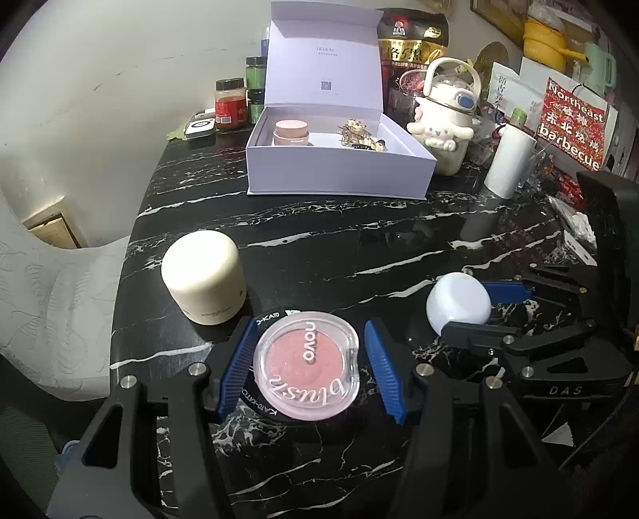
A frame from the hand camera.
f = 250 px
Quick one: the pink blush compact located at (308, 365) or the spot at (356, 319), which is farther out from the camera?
the spot at (356, 319)
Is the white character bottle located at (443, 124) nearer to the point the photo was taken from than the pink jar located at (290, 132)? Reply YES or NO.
YES
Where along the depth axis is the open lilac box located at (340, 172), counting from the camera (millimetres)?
259mm
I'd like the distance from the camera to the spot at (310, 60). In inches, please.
14.2in
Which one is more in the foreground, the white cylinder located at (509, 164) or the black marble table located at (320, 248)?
the black marble table
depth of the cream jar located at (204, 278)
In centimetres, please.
13.1cm
